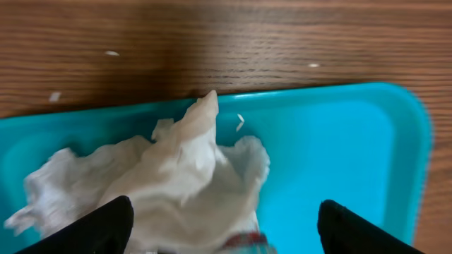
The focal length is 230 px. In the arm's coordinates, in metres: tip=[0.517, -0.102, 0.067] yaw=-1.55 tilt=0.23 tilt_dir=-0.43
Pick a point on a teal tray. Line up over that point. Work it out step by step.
Teal tray: at (344, 134)
Where the gripper would land: (217, 164)
Error right in the image ≈ 0.090 m
Error up in the image ≈ 0.013 m
Image right, in the arm's axes = (cos(yaw), sin(yaw)) = (cos(-1.55), sin(-1.55)) = (0.021, -1.000)
Image up, in the arm's axes = (-sin(yaw), cos(yaw)) = (1.000, 0.021)
Move = error right * image right + error up * image up = 0.090 * (0.021, -1.000) + 0.013 * (1.000, 0.021) = (0.015, -0.090) m
Target = tip + move = (0.517, -0.102) + (0.015, -0.090) = (0.532, -0.192) m
Length of the move = sqrt(0.015^2 + (-0.090)^2) = 0.091 m
Lined up to begin with (within 0.02 m)? 0.091 >= 0.02, so no
